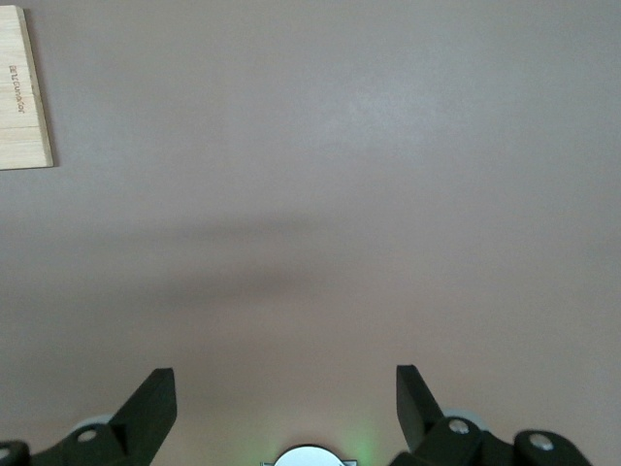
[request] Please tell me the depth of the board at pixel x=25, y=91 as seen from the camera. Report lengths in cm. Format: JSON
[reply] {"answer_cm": 57.9}
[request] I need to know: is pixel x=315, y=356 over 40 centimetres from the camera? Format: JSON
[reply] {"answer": true}
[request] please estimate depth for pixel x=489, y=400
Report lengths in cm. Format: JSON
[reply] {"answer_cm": 68.4}
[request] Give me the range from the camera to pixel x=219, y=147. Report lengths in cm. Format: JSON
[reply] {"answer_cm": 60.8}
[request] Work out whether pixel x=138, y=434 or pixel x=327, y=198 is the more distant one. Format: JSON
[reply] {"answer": "pixel x=327, y=198"}
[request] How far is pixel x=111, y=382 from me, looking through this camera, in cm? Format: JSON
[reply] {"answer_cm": 69.9}
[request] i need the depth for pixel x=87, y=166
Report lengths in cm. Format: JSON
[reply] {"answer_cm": 62.0}
